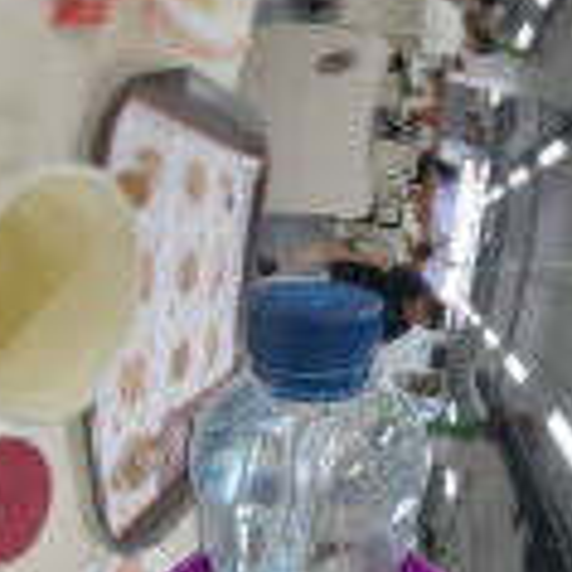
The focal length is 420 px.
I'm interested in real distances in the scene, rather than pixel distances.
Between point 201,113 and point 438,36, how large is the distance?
5.736 feet

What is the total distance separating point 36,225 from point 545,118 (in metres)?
7.264

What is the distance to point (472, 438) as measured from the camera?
6.352 meters

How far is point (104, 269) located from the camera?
0.170 m

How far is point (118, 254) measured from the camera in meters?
0.169

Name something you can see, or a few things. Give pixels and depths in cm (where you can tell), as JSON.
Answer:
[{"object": "printed paper liner", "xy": [176, 259], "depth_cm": 37.8}, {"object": "clear plastic water bottle", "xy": [302, 501]}, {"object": "pale yellow cup", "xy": [41, 283], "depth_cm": 17.8}]

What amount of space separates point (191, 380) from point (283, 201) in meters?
0.353

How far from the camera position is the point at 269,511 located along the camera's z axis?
7.6cm

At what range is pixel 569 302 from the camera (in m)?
4.514

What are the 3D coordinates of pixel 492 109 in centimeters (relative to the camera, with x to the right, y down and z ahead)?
(336.6, -326.0, 619.5)

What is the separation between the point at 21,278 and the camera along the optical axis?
18.2 cm

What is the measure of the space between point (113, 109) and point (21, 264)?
0.441 ft

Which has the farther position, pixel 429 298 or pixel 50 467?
pixel 429 298

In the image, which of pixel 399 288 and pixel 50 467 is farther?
pixel 399 288

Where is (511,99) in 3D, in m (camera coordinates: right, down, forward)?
(3.693, -3.486, 6.023)

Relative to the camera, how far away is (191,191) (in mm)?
382

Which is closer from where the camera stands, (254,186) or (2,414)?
(2,414)

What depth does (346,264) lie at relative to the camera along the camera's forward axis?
106.24 inches
